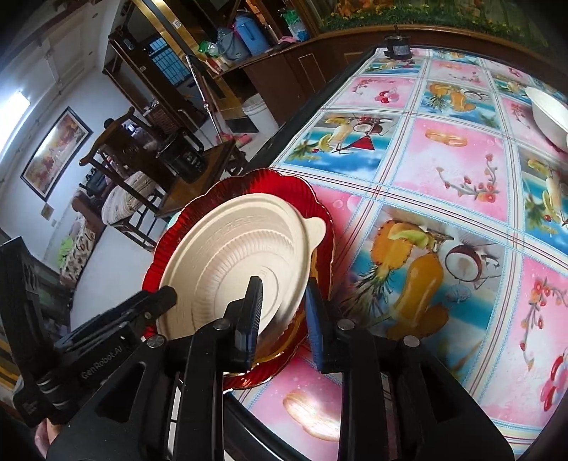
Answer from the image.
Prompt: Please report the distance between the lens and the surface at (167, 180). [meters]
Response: roughly 1.051 meters

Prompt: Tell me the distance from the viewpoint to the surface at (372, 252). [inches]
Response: roughly 6.4 inches

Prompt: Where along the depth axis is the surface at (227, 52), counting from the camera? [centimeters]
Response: roughly 121.5 centimeters

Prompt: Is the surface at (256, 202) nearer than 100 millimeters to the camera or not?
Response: no

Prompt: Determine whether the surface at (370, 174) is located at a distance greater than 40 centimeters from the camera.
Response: no

